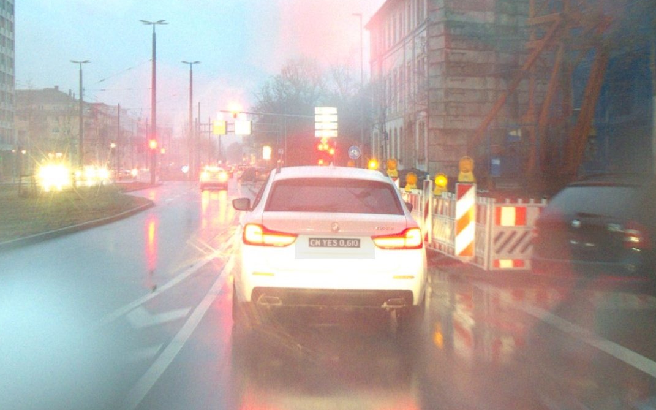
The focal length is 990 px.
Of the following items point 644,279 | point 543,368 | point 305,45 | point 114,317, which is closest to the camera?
point 114,317

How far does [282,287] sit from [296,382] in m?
0.75

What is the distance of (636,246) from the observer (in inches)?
417

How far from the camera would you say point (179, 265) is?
8.19 meters

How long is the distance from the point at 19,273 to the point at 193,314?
20.1 ft

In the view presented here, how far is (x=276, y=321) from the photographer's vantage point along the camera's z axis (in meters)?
8.17

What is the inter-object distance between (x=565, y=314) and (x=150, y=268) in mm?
7727

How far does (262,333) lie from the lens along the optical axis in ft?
26.8

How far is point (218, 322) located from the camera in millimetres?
8077

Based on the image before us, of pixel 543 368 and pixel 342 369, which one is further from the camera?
pixel 543 368

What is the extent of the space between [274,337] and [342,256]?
2.76 feet

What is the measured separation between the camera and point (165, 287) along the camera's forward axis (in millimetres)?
8182

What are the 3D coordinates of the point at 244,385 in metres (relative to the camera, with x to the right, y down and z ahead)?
(-0.69, 1.41, 8.19)

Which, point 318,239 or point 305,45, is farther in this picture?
point 305,45

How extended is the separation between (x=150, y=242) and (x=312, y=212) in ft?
4.43

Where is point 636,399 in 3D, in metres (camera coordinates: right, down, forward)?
(3.28, 1.97, 10.68)

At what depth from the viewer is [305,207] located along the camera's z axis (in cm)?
829

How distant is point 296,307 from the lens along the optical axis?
8194 millimetres

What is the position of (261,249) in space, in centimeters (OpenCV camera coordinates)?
(-56, 36, 830)

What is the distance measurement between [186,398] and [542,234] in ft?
16.8

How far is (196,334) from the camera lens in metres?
8.08

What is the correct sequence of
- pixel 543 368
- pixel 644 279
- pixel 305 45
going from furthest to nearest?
1. pixel 305 45
2. pixel 543 368
3. pixel 644 279

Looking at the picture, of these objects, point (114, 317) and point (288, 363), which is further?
point (114, 317)
